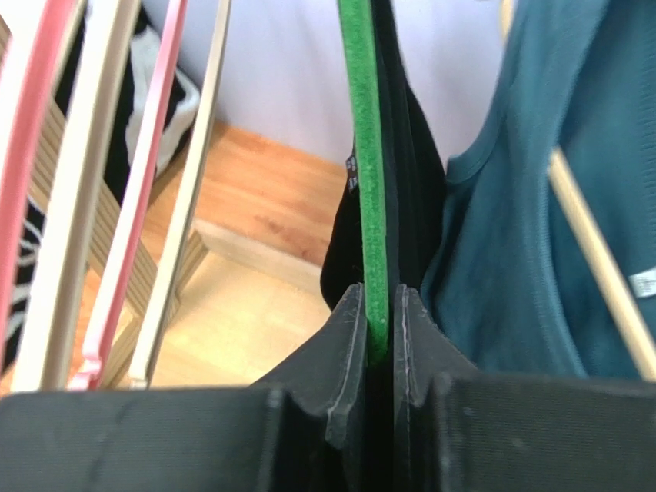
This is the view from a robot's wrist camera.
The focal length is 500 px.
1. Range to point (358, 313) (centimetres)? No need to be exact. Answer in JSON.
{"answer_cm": 12}
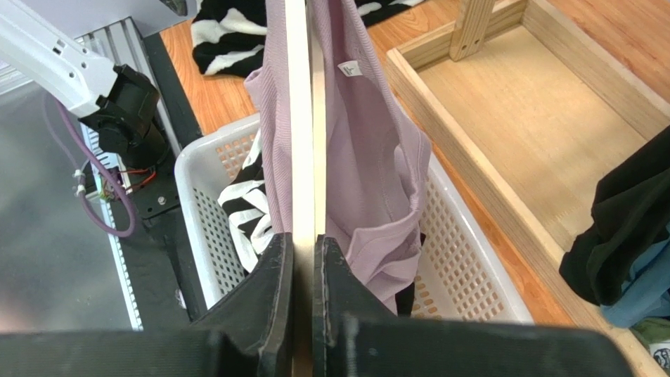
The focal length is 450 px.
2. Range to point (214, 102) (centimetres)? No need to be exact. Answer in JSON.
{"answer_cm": 68}
